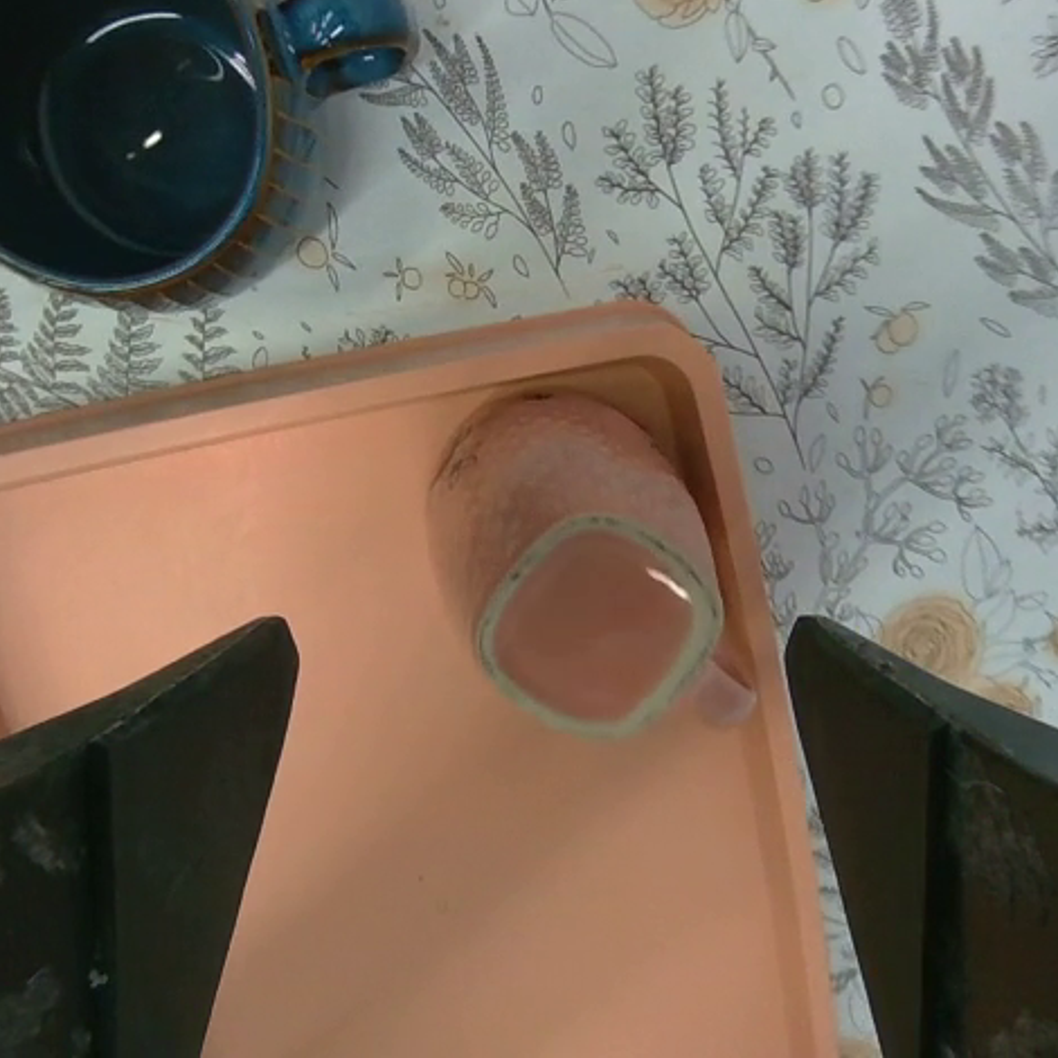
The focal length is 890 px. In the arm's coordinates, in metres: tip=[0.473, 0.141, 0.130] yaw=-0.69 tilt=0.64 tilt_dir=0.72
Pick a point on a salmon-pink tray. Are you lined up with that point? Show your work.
Salmon-pink tray: pixel (482, 883)
Where the gripper would land, going straight down: (525, 614)
Offset right in the image ≈ -0.005 m
Offset up in the image ≈ -0.124 m
Image right, in the arm's axes = (cos(yaw), sin(yaw)) = (cos(-0.69), sin(-0.69)) = (0.771, -0.637)
Image up, in the arm's axes = (-sin(yaw), cos(yaw)) = (0.637, 0.771)
Move = offset right × image right + offset up × image up = -0.005 × (0.771, -0.637) + (-0.124) × (0.637, 0.771) = (-0.083, -0.092) m
Target = tip + move = (0.473, 0.141) + (-0.083, -0.092) = (0.390, 0.049) m
Distance to move = √((-0.083)² + (-0.092)²) = 0.124 m
Lined up (within 0.02 m)? 0.124 ≥ 0.02, so no
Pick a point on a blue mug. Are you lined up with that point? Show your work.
Blue mug: pixel (109, 129)
Where the gripper would land, going straight down: (525, 614)
Offset right in the image ≈ -0.096 m
Offset up in the image ≈ 0.101 m
Image right, in the arm's axes = (cos(yaw), sin(yaw)) = (cos(-0.69), sin(-0.69)) = (0.771, -0.637)
Image up, in the arm's axes = (-sin(yaw), cos(yaw)) = (0.637, 0.771)
Move = offset right × image right + offset up × image up = -0.096 × (0.771, -0.637) + 0.101 × (0.637, 0.771) = (-0.010, 0.139) m
Target = tip + move = (0.473, 0.141) + (-0.010, 0.139) = (0.463, 0.280) m
Distance to move = √((-0.010)² + 0.139²) = 0.139 m
Lined up (within 0.02 m)? 0.139 ≥ 0.02, so no
